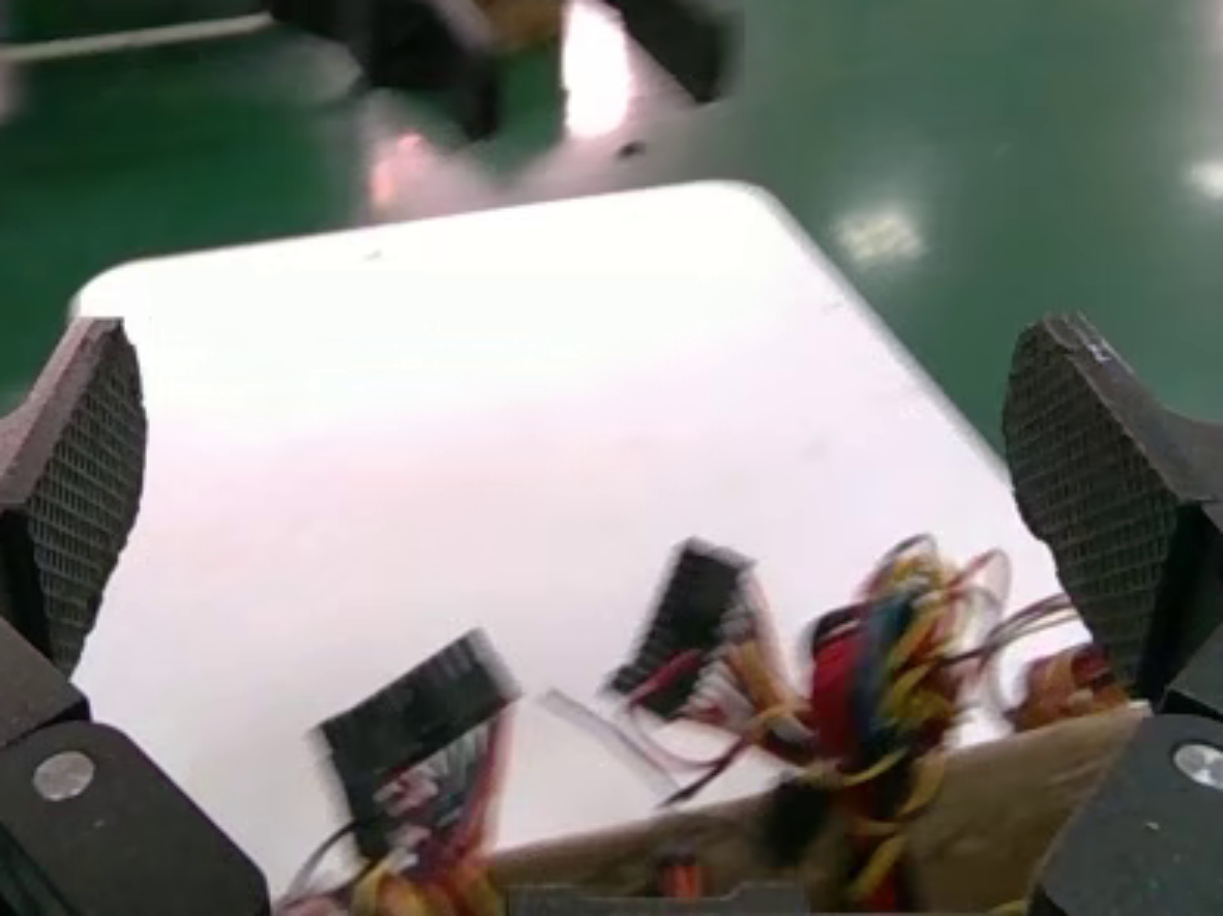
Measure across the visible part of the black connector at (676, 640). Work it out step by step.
Real size ≈ 5.2 cm
Endpoints: (640, 707), (726, 549)
Size in the image = √((726 - 640)² + (707 - 549)²) = 180 px
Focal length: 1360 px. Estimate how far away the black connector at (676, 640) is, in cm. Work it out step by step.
Distance from the camera = focal length × real size / size in the image = 1360 × 5.2 / 180 = 39.3 cm
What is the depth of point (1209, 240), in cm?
241.8
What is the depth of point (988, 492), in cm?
83.3
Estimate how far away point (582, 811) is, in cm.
65.0
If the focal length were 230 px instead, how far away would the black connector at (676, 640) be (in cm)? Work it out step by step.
Distance from the camera = focal length × real size / size in the image = 230 × 5.2 / 180 = 6.6 cm
